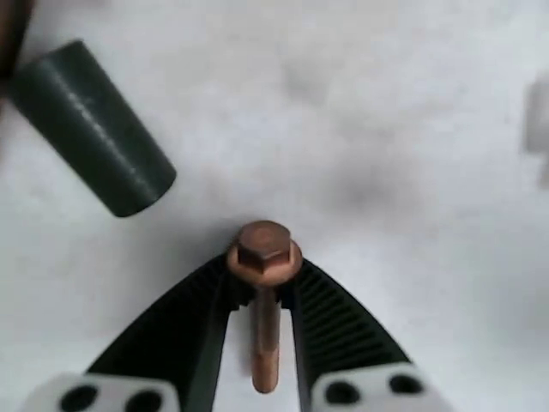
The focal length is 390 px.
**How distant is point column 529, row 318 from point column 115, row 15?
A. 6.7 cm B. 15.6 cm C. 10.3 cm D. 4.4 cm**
B. 15.6 cm

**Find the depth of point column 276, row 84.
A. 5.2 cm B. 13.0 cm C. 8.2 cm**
C. 8.2 cm

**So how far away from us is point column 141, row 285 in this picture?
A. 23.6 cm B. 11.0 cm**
B. 11.0 cm

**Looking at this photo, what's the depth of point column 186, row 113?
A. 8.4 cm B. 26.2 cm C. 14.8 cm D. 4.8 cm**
A. 8.4 cm

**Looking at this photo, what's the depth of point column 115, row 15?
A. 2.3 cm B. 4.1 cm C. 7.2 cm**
C. 7.2 cm

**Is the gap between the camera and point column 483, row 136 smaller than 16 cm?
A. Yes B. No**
A. Yes

